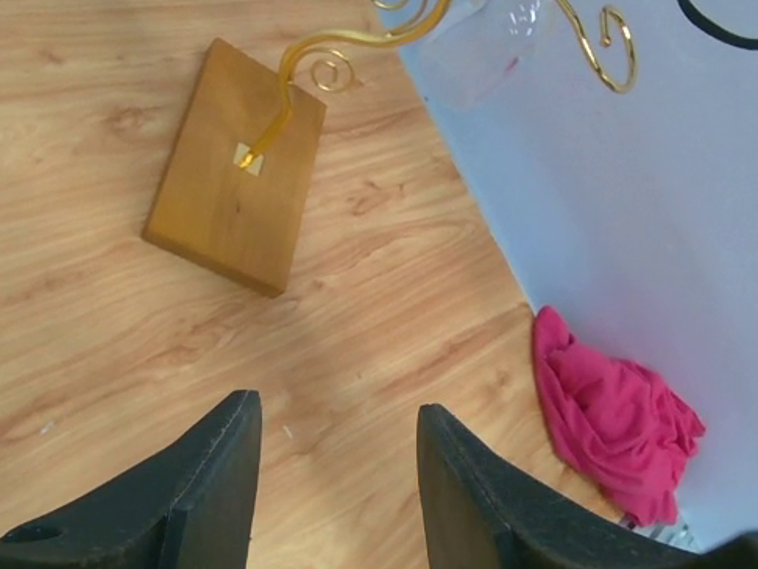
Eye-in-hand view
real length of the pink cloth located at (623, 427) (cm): 21.1
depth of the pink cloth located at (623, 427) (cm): 70.2
